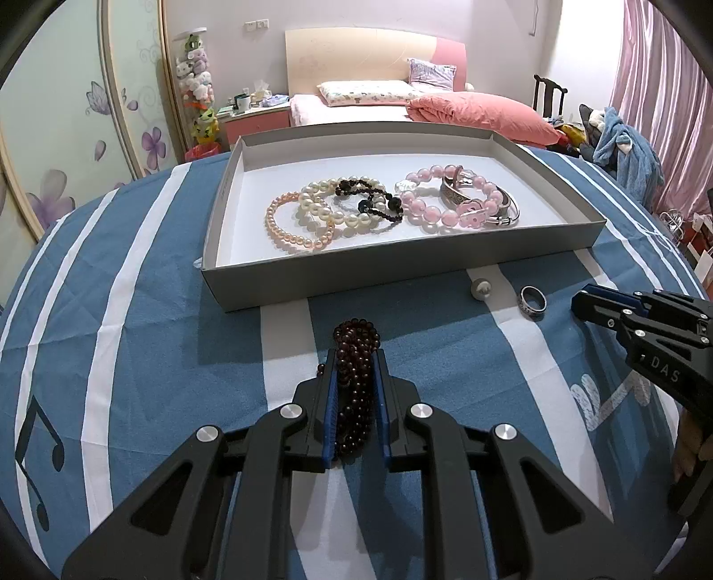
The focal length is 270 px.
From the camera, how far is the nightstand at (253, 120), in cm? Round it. Approximately 145 cm.
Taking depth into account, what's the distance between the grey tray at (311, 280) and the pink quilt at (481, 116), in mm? Approximately 1234 mm.
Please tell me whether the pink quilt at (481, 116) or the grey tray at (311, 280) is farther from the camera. The pink quilt.
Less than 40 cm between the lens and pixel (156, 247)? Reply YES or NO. YES.
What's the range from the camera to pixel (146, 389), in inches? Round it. Approximately 4 in.
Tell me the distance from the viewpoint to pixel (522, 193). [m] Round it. Approximately 0.25 m.
